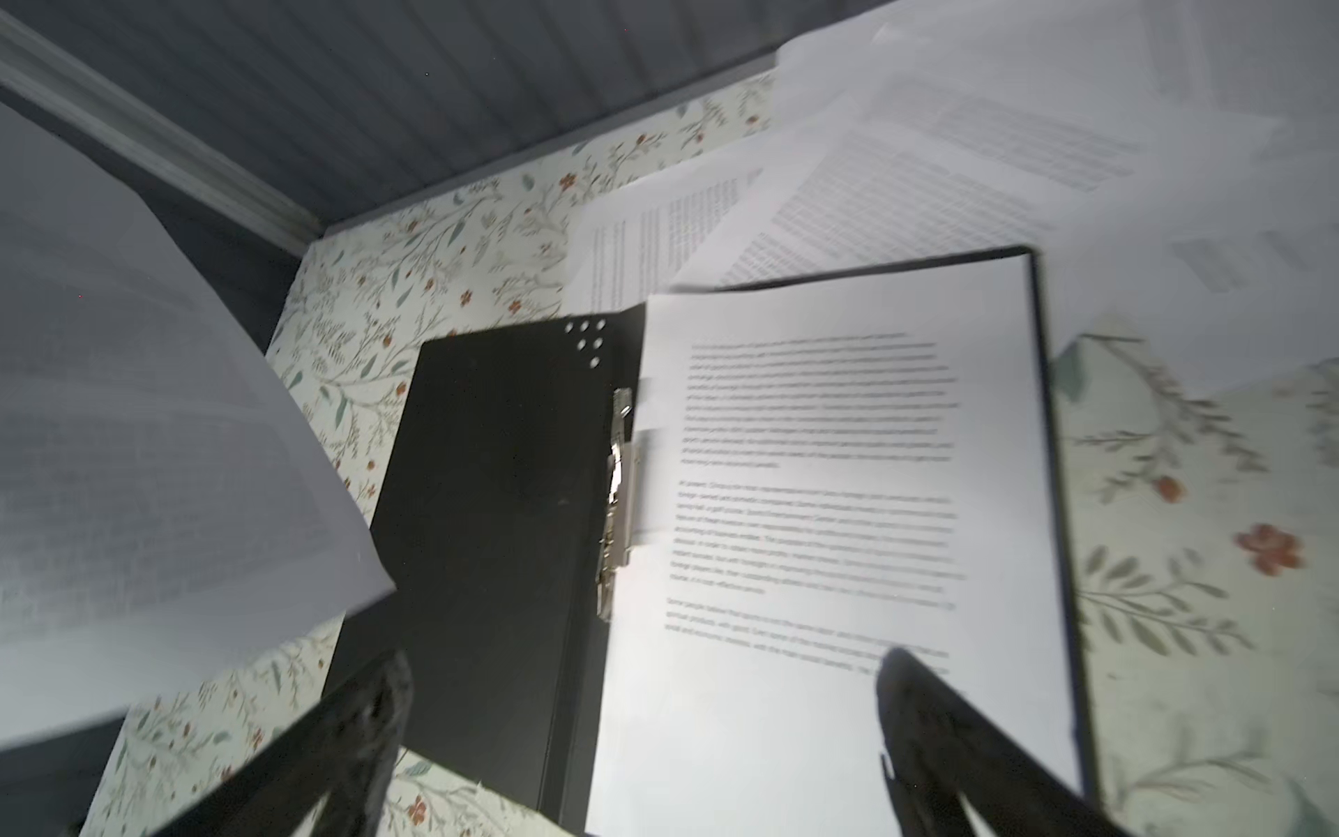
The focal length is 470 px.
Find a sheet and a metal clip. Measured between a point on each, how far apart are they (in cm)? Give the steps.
Sheet: pixel (844, 518), depth ≈ 24.3 cm
Metal clip: pixel (616, 545), depth ≈ 29.1 cm
Gap across the image ≈ 12.4 cm
Depth gap = 29.1 − 24.3 = 4.8 cm
Straight-line distance = √(gap across the image² + depth gap²) = √(12.4² + 4.8²) = 13.3 cm
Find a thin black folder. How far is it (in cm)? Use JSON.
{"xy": [495, 489], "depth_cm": 36.6}
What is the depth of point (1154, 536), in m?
0.189
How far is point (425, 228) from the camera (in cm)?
55.1
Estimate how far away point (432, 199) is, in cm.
56.5
